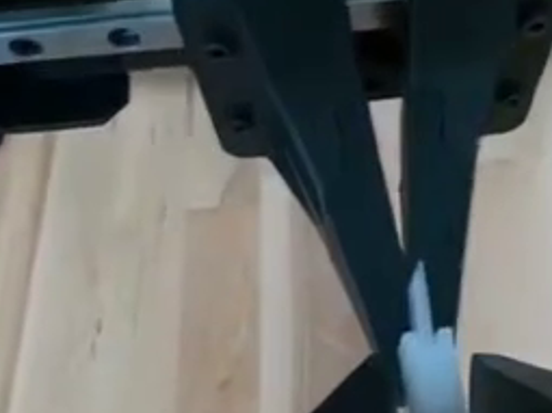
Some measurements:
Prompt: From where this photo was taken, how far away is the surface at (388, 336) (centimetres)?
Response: Depth: 11.2 cm.

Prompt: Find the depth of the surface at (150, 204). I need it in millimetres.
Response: Approximately 437 mm.

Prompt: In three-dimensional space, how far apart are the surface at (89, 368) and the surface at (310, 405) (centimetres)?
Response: Close to 12.0 cm.

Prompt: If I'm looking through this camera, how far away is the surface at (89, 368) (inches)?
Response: Maybe 15.1 in.

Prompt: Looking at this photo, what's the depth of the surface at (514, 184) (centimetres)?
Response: The depth is 41.2 cm.

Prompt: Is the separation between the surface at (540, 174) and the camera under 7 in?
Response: Nope.

